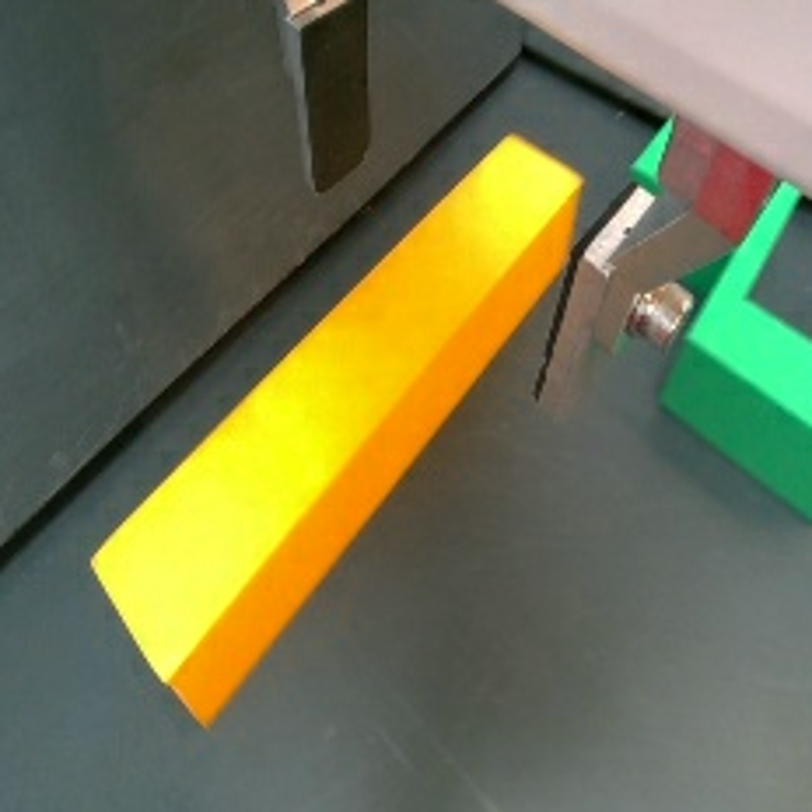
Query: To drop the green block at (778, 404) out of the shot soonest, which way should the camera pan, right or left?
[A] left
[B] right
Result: [A] left
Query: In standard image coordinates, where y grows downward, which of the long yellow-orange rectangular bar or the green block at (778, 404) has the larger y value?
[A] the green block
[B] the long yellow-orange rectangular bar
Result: [B] the long yellow-orange rectangular bar
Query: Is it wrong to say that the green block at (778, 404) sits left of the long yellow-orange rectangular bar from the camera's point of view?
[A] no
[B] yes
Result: [B] yes
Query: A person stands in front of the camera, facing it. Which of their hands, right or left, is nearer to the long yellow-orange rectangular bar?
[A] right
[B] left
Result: [A] right
